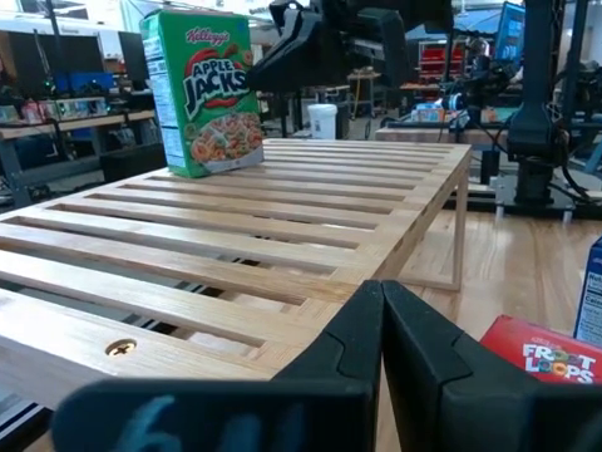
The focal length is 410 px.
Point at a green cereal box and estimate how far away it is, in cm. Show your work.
Pixel: (198, 54)
Opposite edges: (155, 98), (245, 80)
Size in pixels = √((245 − 155)² + (98 − 80)²) = 92 px
True size ≈ 7.3 cm
Distance from the camera = focal length × true size / size in pixels = 410 × 7.3 / 92 = 32.5 cm
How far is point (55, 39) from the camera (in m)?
3.337
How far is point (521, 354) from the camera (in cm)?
18.1
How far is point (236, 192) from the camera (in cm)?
27.4
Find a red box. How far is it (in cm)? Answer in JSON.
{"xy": [561, 359], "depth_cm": 17.6}
